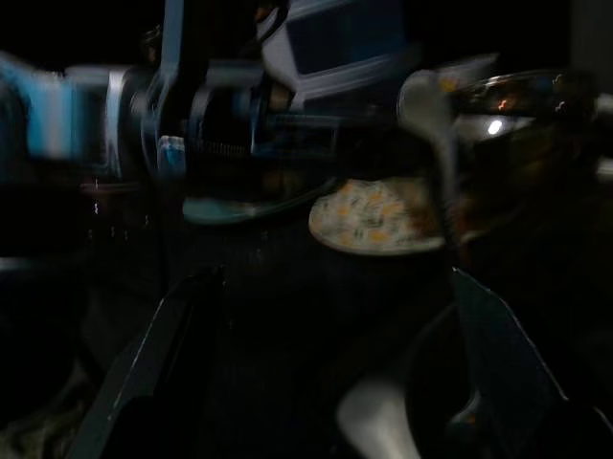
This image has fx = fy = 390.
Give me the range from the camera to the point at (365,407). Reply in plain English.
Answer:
The distance from the camera to the point at (365,407) is 0.219m.
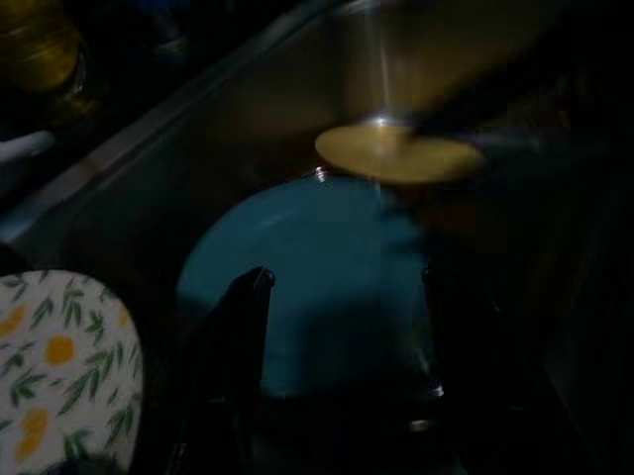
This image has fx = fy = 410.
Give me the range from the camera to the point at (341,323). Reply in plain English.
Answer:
The distance from the camera to the point at (341,323) is 0.252m.
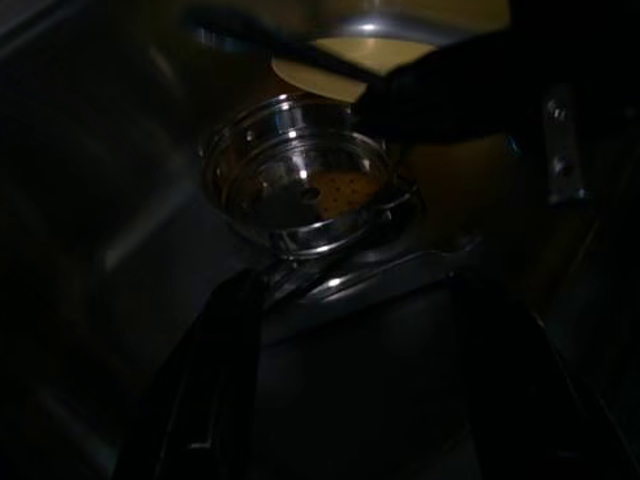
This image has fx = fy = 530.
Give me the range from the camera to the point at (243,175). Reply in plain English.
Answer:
The distance from the camera to the point at (243,175) is 0.465m.
